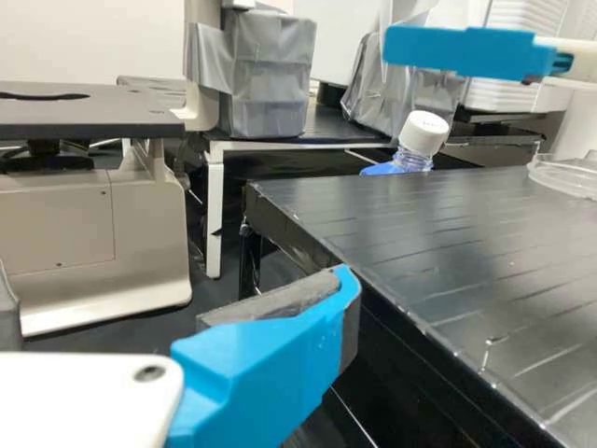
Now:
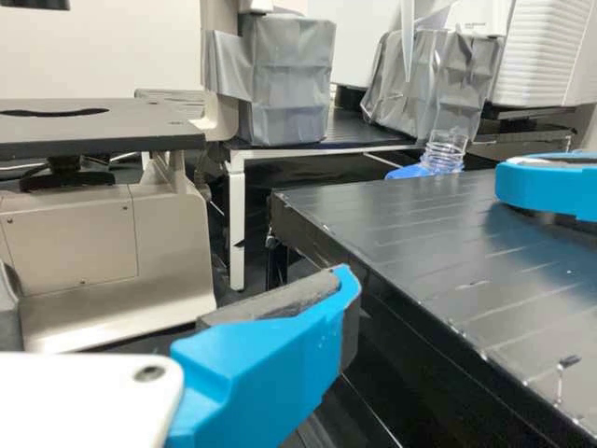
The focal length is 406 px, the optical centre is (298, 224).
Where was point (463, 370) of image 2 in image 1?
[406, 344]
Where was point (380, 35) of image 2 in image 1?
[361, 35]
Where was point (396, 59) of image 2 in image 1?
[375, 60]
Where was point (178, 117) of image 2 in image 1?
[159, 106]
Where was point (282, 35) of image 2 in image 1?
[263, 32]
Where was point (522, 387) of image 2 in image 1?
[453, 358]
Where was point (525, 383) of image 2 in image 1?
[456, 354]
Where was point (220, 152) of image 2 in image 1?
[200, 142]
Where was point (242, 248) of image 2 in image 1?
[219, 237]
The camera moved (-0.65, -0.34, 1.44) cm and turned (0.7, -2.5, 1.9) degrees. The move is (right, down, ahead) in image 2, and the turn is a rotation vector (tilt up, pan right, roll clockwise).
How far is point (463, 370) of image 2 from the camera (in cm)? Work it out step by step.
In image 1: (406, 344)
Lens distortion: small
With the camera's turn undone = (406, 344) rotated by (-0.7, 2.5, -1.9) degrees = (430, 347)
Parallax in x = 430 - 463 = -33 px
Pixels from centre = 430 - 298 = 132 px
Depth = (focal length * move right - pixels from centre * move ahead) / parallax = (406 * (-0.65) - 132 * 1.44) / (-33) = (-263.9 - 190.08) / (-33) = -453.98 / (-33) = 13.8 cm
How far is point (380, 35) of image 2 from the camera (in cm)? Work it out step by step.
In image 1: (361, 35)
Lens distortion: small
With the camera's turn undone = (361, 35) rotated by (-0.7, 2.5, -1.9) degrees = (373, 37)
Parallax in x = 373 - 380 = -7 px, too small to triangulate
Estimated depth: about 56.1 cm
